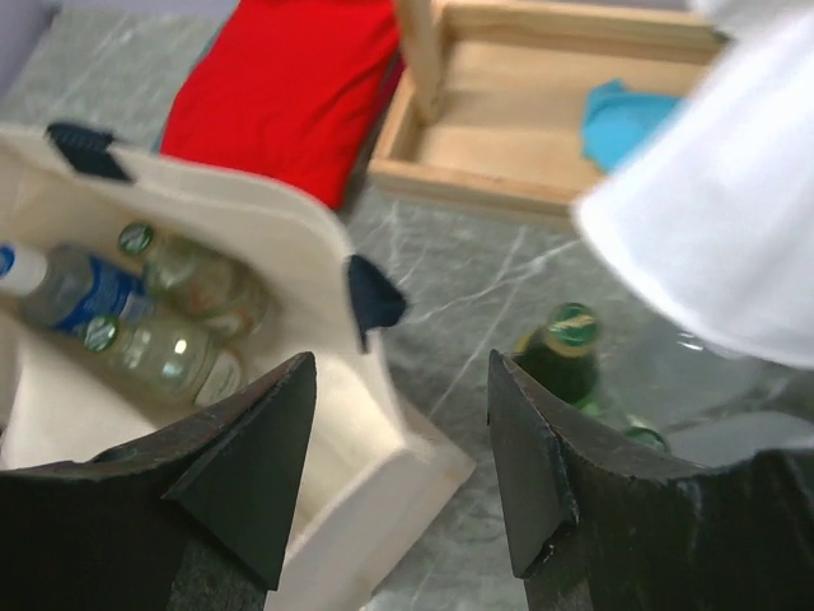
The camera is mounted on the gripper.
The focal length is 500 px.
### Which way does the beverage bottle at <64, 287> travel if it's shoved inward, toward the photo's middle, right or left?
right

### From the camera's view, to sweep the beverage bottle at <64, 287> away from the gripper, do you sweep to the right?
no

